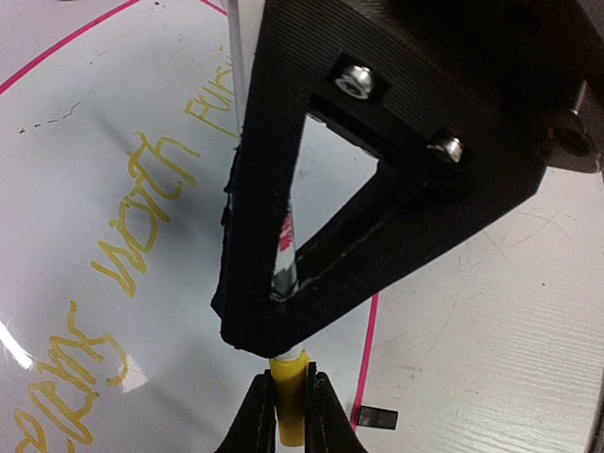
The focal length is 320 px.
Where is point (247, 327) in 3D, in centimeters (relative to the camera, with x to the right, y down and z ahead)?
(-1.0, 2.4, 6.8)

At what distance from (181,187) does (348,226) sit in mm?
127

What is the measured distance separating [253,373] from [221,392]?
2.1 cm

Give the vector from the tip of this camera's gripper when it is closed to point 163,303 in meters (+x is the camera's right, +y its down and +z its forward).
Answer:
(-0.065, -0.011, 0.053)

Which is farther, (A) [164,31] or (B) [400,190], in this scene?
(A) [164,31]

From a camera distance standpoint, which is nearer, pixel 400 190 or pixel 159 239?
pixel 400 190

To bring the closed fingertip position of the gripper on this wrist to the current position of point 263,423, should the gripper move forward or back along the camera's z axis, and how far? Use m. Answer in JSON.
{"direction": "back", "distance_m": 0.028}

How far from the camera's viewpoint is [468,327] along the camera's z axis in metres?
0.21

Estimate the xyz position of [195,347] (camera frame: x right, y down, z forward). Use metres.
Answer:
(-0.049, 0.063, 0.147)

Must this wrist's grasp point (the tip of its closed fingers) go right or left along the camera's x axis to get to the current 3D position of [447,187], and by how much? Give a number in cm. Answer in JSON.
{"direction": "right", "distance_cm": 3.1}

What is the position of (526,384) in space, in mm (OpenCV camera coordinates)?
(168, 118, 169)

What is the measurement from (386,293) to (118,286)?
20.6cm

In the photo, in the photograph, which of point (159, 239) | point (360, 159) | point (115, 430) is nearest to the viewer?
point (115, 430)

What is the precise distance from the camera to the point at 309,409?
71 mm

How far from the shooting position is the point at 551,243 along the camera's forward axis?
0.744ft

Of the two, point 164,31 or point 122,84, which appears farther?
point 164,31

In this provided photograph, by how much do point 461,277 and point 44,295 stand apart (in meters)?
0.29

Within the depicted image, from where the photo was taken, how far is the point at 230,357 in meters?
0.15

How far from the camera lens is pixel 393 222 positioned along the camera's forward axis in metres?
0.07

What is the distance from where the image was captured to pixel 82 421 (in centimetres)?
10.2

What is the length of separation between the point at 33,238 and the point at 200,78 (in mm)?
164

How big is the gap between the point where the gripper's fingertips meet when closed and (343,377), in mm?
110

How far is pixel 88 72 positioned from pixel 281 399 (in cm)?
21.7

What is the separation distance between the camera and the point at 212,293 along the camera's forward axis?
16.4 cm

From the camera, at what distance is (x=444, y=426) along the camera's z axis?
17.6 cm

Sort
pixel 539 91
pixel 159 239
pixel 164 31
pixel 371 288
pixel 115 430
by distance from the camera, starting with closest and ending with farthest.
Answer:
pixel 539 91
pixel 371 288
pixel 115 430
pixel 159 239
pixel 164 31

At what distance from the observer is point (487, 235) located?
0.26 m
